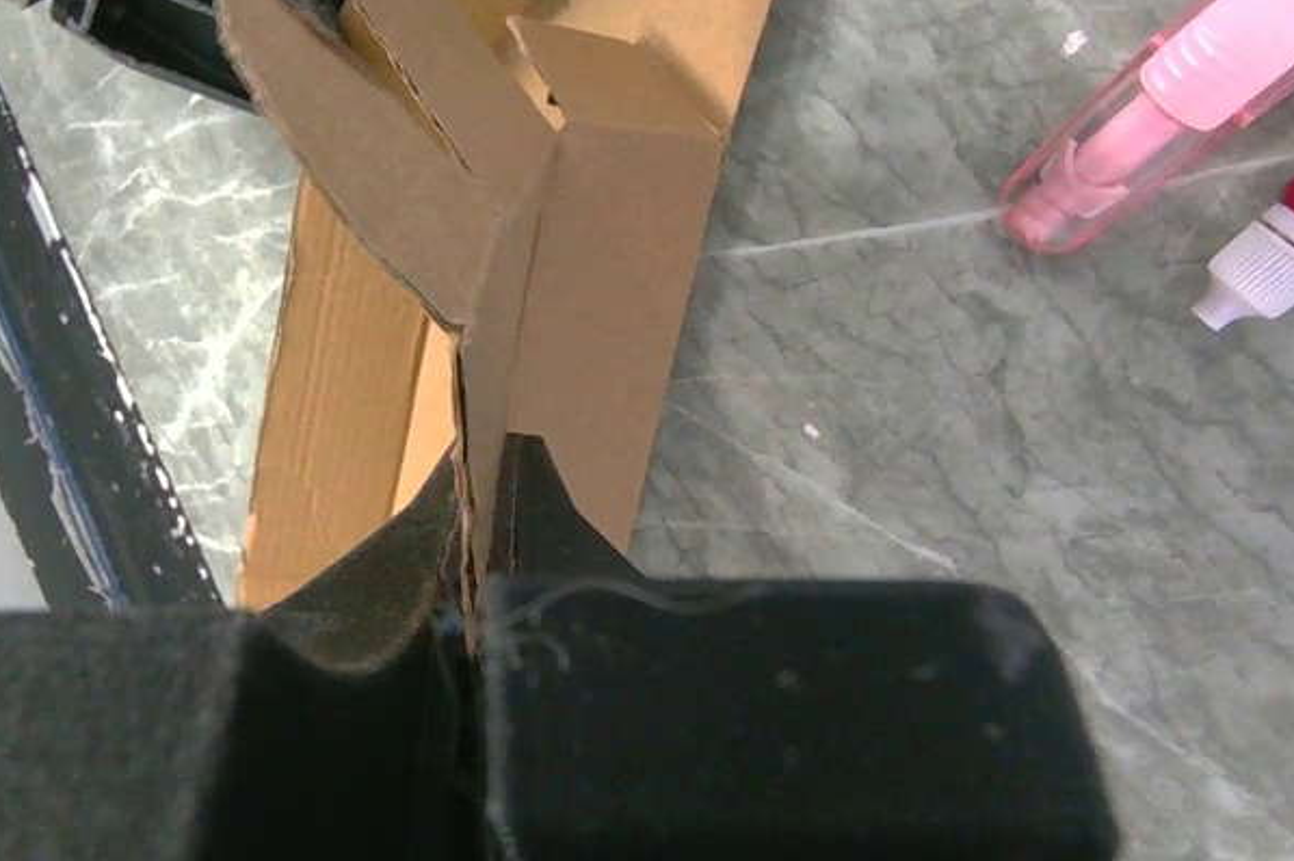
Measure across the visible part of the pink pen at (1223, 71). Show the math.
True size: about 2.4 cm
Opposite edges: (1177, 19), (1260, 113)
Size in the image = sqrt((1260 - 1177)^2 + (113 - 19)^2) = 125 px
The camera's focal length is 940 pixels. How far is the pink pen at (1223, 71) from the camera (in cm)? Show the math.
Depth = focal length * true size / size in the image = 940 * 2.4 / 125 = 18.0 cm
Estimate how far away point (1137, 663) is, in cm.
21.2
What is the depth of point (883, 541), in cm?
23.8
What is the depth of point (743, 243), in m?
0.248
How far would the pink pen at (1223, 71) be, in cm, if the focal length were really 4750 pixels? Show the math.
Depth = focal length * true size / size in the image = 4750 * 2.4 / 125 = 91.2 cm
